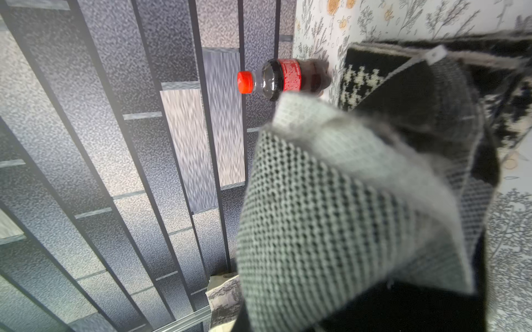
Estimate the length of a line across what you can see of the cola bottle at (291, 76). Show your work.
Physical size: about 16.3 cm
Opposite edges: (237, 84), (326, 72)
Size in pixels = sqrt((326 - 237)^2 + (84 - 72)^2) = 90 px
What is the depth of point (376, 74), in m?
0.214
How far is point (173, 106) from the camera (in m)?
0.440
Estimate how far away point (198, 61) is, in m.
0.417
